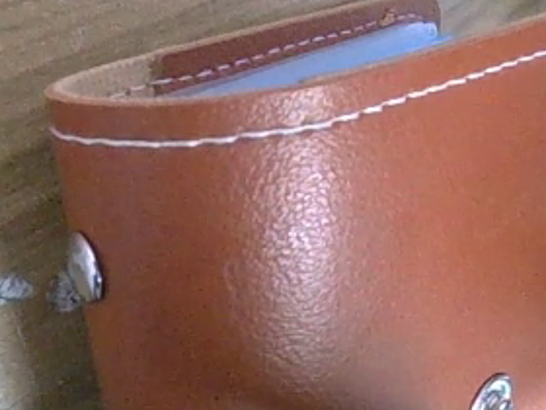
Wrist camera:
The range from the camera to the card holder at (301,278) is 7.1 cm.
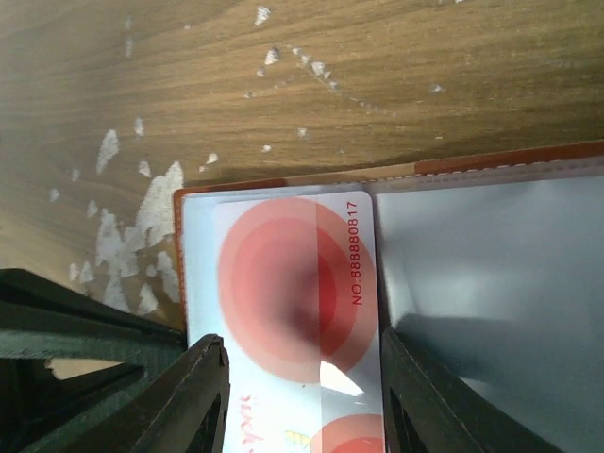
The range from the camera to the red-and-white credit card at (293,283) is 10.6 cm.
